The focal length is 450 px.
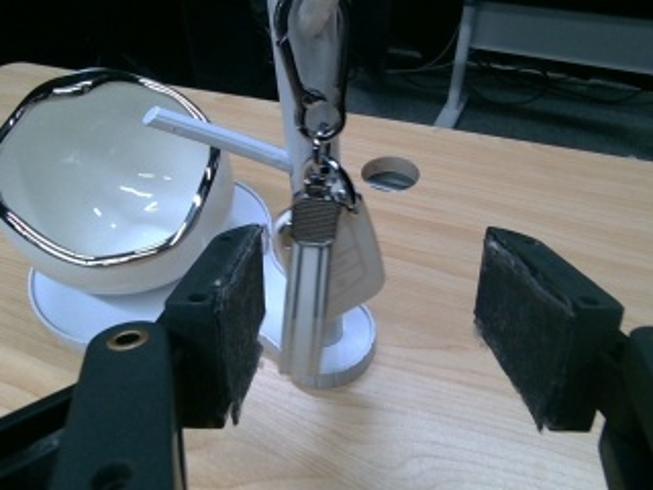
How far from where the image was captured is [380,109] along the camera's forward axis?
1742 millimetres

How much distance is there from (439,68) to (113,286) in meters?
1.932

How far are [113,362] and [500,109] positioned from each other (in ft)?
6.092

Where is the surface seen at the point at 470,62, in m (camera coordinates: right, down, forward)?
(0.627, -0.795, 1.909)

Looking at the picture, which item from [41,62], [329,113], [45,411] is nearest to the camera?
[45,411]

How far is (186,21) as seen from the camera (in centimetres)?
139.6

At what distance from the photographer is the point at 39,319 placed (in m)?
0.295

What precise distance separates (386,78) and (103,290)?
1.851 m

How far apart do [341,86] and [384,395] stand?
0.172 m

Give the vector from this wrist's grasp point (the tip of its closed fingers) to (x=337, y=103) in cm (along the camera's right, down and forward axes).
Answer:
(-0.8, -5.1, 2.7)

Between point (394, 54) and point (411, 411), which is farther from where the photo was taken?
point (394, 54)

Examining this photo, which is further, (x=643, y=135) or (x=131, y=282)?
(x=643, y=135)

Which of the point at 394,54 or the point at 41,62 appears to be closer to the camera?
the point at 41,62

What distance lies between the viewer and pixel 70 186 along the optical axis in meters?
0.288

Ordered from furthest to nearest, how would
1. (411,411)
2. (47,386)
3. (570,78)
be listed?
(570,78), (47,386), (411,411)

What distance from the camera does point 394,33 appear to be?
79.71 inches

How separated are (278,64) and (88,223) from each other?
0.215 m

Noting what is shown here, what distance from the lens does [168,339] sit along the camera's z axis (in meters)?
0.068

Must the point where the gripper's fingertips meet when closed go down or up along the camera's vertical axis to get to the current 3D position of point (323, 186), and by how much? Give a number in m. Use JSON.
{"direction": "up", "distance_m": 0.026}

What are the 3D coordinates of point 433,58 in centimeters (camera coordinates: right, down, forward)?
(47.7, -82.9, 195.2)

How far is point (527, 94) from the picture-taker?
5.765 feet

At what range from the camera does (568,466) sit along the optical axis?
21.3 centimetres

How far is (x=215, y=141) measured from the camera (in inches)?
5.98

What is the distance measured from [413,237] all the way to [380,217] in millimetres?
32

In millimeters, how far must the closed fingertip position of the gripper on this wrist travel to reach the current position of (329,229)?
45

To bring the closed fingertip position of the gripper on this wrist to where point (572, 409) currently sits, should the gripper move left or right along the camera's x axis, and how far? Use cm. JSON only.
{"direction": "right", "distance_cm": 3.1}

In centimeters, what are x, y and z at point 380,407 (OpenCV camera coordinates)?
(2.9, 8.8, 23.9)
